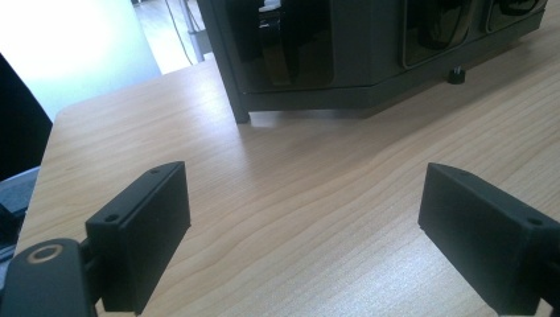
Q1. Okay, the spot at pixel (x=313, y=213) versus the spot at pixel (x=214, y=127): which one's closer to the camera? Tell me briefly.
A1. Should be the spot at pixel (x=313, y=213).

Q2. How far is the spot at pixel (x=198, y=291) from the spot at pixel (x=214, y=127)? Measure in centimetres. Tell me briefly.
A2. approx 17.4cm

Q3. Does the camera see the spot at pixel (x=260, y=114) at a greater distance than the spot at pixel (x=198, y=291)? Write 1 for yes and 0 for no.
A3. 1

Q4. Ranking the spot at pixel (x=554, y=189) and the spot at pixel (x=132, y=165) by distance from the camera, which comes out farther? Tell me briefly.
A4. The more distant is the spot at pixel (x=132, y=165).

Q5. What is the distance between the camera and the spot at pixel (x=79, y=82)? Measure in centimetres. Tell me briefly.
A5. 155.1cm from the camera.

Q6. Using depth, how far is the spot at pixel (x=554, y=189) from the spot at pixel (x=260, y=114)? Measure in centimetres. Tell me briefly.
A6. The distance is about 22.3cm.

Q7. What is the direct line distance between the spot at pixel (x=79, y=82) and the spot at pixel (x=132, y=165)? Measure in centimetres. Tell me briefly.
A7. roughly 167.1cm

